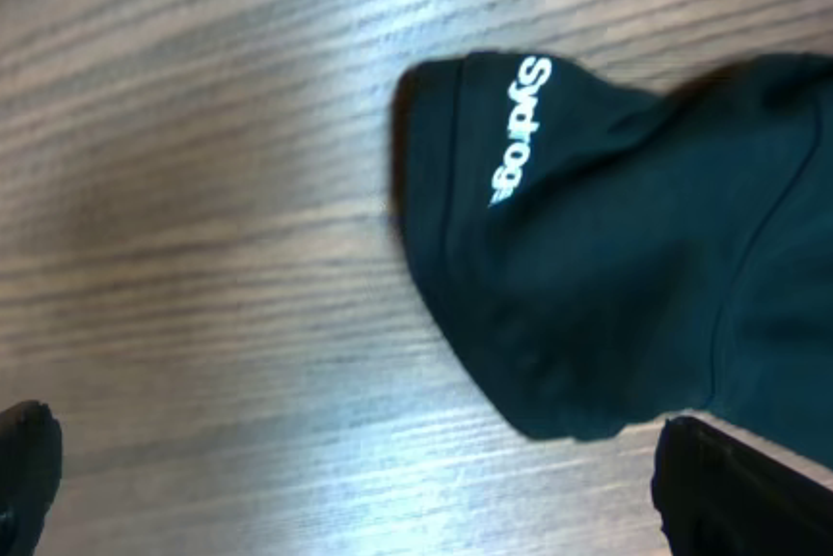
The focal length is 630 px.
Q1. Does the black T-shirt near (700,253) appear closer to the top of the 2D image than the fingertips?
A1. yes

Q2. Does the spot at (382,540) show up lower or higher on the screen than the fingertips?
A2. lower

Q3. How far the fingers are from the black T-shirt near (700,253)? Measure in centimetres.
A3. 17.5 cm

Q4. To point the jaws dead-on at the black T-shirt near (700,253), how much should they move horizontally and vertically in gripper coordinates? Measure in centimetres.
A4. right: 12.0 cm, down: 3.6 cm

